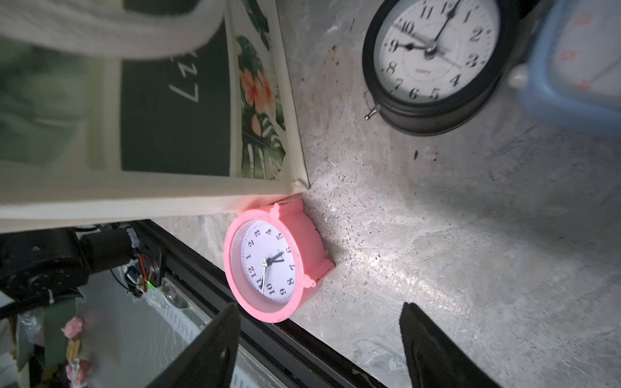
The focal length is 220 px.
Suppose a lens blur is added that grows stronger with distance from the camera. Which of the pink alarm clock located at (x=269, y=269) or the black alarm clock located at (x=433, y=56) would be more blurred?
the pink alarm clock

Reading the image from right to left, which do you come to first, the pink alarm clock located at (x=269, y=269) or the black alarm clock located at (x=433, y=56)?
the black alarm clock

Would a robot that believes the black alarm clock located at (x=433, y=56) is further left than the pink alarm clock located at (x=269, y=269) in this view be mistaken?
yes

